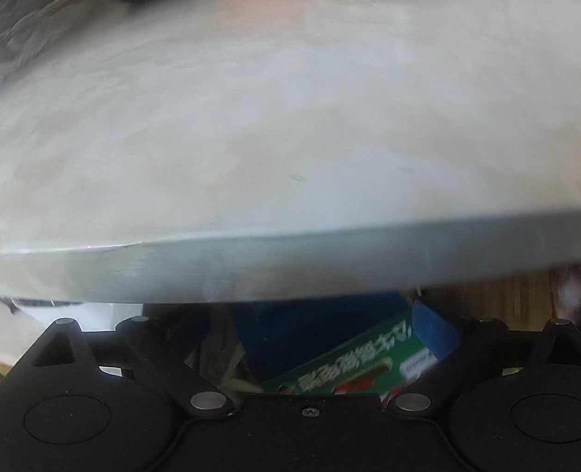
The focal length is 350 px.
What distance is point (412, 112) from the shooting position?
11.3 cm

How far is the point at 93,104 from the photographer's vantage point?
0.14 m

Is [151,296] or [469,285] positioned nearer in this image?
[151,296]

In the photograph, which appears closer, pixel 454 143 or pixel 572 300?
pixel 454 143

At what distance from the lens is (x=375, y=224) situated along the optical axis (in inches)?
3.43

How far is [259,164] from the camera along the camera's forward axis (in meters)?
0.10

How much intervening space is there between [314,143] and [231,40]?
0.328 feet

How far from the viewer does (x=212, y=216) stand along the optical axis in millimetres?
94

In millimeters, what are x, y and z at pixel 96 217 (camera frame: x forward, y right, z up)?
(100, -63, 5)

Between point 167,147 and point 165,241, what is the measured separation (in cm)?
4.0

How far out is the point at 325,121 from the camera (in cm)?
11.3

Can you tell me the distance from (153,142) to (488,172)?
0.381 feet

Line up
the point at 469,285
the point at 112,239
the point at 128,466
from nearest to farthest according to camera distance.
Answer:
the point at 128,466, the point at 112,239, the point at 469,285

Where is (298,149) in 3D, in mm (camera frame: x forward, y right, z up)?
(106, 2, 27)

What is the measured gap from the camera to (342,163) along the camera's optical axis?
100 mm

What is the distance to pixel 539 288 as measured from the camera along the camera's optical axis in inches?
7.27

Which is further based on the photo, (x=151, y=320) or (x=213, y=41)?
(x=213, y=41)

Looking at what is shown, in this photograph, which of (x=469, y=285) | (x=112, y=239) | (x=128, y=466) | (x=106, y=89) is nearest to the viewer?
(x=128, y=466)

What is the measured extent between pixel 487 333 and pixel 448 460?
0.06 m

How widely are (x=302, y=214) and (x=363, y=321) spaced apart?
0.11m

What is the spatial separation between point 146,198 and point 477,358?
107 mm

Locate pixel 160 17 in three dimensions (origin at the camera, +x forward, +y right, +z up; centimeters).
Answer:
(20.5, -10.0, 16.0)

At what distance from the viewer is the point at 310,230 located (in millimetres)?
89
